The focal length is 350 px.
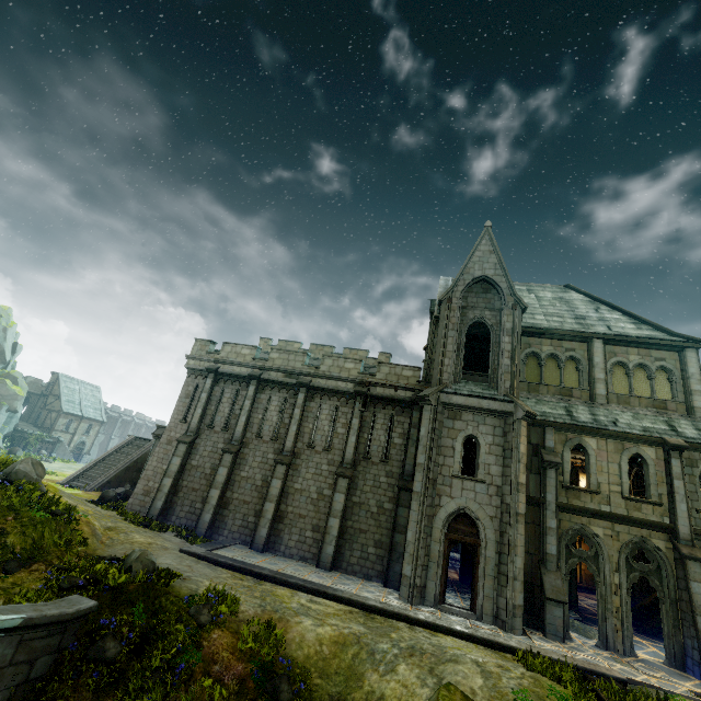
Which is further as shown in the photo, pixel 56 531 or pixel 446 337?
pixel 446 337

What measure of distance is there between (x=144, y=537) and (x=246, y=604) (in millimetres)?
6644

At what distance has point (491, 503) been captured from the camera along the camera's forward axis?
15.1 m

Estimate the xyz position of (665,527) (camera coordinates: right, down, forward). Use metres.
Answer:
(12.79, 7.18, 14.23)

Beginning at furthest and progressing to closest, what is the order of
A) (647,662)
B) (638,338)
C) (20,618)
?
(638,338) → (647,662) → (20,618)

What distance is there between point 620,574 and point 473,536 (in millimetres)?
5783

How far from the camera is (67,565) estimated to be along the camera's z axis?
390 inches

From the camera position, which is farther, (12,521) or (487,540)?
(487,540)

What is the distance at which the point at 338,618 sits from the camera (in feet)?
37.3

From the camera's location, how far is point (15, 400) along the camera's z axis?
4697cm

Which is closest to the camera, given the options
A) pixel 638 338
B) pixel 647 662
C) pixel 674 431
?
pixel 647 662

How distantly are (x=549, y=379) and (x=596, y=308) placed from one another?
502 inches

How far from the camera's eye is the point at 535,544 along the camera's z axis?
15.0 meters

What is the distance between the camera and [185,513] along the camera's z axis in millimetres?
19000

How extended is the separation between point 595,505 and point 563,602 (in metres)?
4.22

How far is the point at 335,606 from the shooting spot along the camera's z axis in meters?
12.4

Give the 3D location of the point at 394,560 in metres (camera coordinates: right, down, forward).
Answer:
(2.02, 9.56, 15.97)

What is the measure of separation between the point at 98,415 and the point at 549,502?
239 ft

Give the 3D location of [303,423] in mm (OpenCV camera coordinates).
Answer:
(-2675, 4185, 20141)

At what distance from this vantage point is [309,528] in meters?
17.7

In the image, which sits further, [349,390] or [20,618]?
[349,390]

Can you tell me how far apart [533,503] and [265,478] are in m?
13.3

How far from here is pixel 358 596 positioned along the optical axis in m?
13.0
